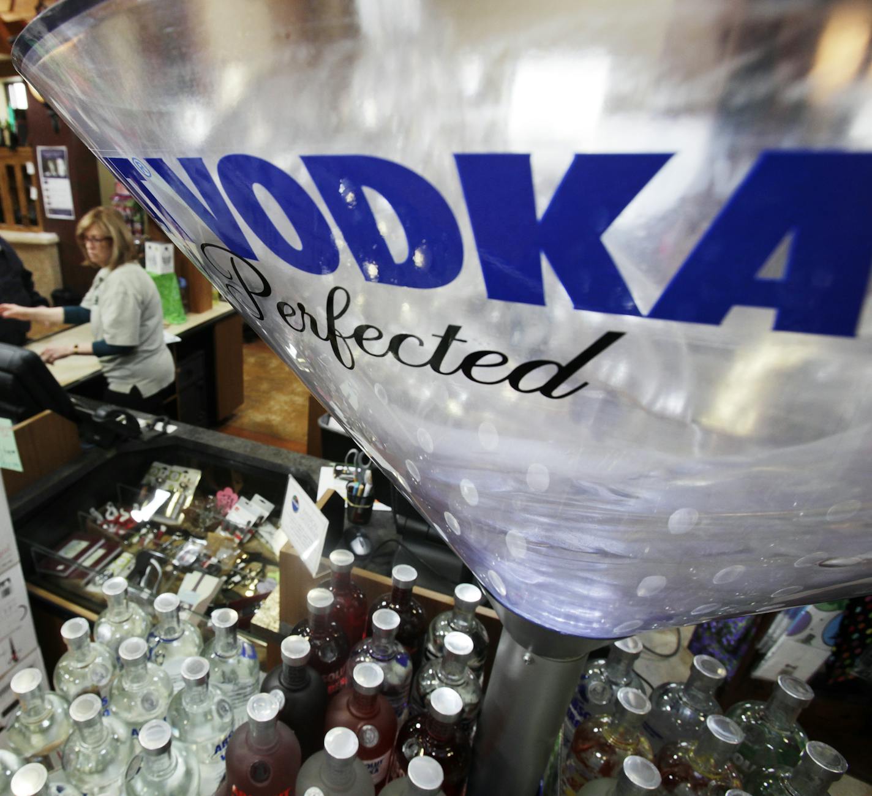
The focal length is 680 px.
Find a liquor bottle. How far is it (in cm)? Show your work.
Position in the image: (201, 721)
Edges: (191, 658), (212, 793)
Apparent size = sqrt((212 - 191)^2 + (793 - 658)^2) = 137 px
Actual size: about 20.6 cm
Depth = focal length * actual size / apparent size = 680 * 20.6 / 137 = 102.2 cm
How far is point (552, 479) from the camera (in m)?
0.475
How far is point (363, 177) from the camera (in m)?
0.432
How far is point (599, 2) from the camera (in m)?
0.369
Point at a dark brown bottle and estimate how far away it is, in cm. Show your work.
Position in the image: (366, 720)
Edges: (355, 666), (381, 788)
Apparent size = sqrt((381 - 355)^2 + (788 - 666)^2) = 125 px
Actual size: about 17.3 cm
Depth = focal length * actual size / apparent size = 680 * 17.3 / 125 = 94.1 cm
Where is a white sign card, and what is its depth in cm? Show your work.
Position in the image: (304, 525)
Edges: (289, 475), (316, 574)
Apparent size = sqrt((316 - 289)^2 + (574 - 475)^2) = 103 px
Actual size: about 17.4 cm
Depth = focal length * actual size / apparent size = 680 * 17.4 / 103 = 114.9 cm
